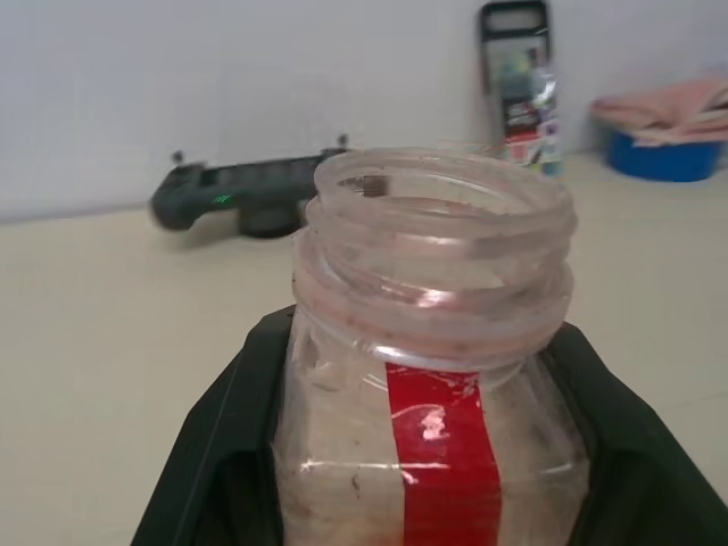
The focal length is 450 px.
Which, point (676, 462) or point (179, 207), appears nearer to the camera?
point (676, 462)

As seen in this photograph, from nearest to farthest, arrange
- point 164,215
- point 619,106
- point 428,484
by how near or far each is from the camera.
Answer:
point 428,484, point 164,215, point 619,106

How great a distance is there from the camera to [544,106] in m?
0.505

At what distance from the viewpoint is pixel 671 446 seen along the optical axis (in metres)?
0.062

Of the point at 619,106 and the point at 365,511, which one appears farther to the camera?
the point at 619,106

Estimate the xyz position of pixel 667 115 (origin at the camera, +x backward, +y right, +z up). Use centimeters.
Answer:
(-50.0, 34.0, 17.9)

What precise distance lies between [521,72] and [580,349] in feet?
1.691

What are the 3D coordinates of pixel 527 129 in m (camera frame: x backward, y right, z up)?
(-0.504, 0.183, 0.164)

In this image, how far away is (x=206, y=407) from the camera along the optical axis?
66 mm

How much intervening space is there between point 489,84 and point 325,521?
52.8 centimetres

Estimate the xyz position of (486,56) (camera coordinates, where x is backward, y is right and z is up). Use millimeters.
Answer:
(-505, 137, 247)

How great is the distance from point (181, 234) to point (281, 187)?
0.122m

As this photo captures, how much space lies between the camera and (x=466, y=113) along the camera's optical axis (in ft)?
1.828

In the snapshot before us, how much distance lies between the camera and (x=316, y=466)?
61 mm

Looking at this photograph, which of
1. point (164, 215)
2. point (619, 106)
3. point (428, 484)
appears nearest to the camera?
point (428, 484)

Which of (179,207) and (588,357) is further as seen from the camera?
(179,207)

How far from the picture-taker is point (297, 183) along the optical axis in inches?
16.74

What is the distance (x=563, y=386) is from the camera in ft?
0.221

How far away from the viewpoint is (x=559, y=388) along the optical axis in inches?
2.68

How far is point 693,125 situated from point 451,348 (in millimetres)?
580

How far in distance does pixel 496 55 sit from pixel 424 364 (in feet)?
1.742

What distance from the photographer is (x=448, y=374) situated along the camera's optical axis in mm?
64

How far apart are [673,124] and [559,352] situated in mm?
558
